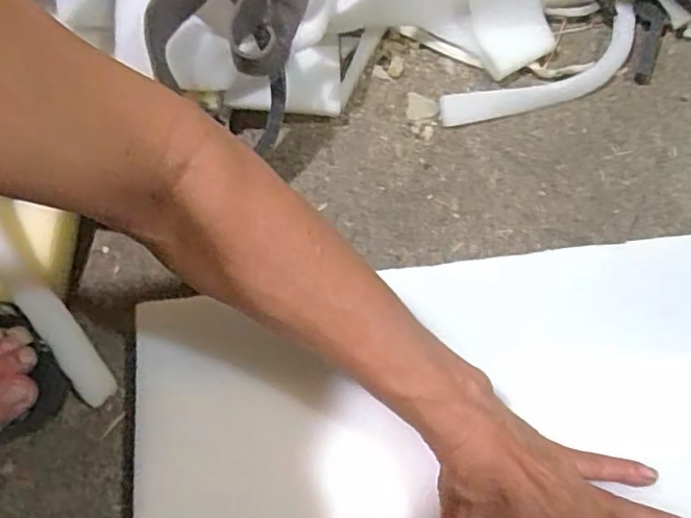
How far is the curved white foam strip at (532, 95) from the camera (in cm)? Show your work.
Edge pixels: (439, 124), (636, 18)
Actual size ≈ 20.1 cm
Size in the image = √((636 − 439)² + (124 − 18)²) = 224 px
Focal length ≈ 590 px
Depth = focal length × actual size ÷ size in the image = 590 × 20.1 ÷ 224 = 52.9 cm
